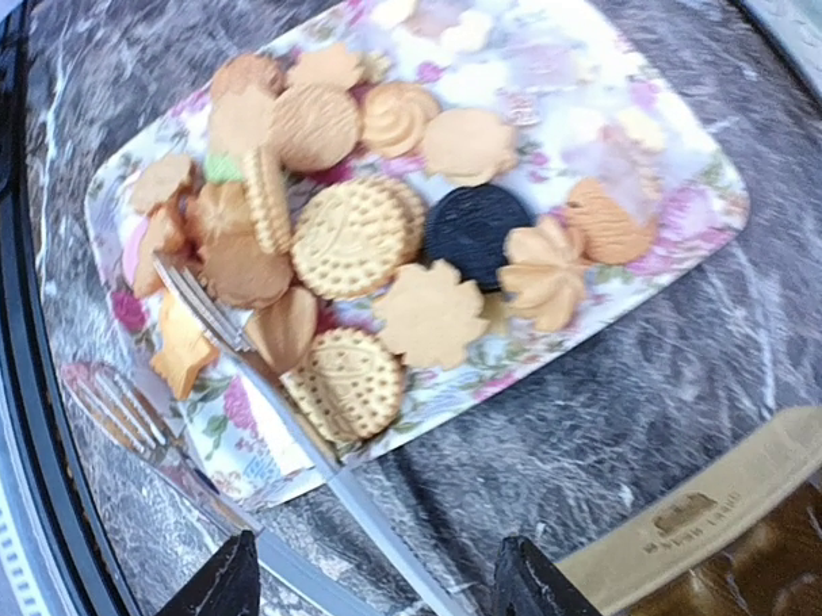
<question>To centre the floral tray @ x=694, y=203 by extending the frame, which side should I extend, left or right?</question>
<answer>Right.</answer>
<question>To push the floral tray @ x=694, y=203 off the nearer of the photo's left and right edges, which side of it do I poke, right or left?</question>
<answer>Left.</answer>
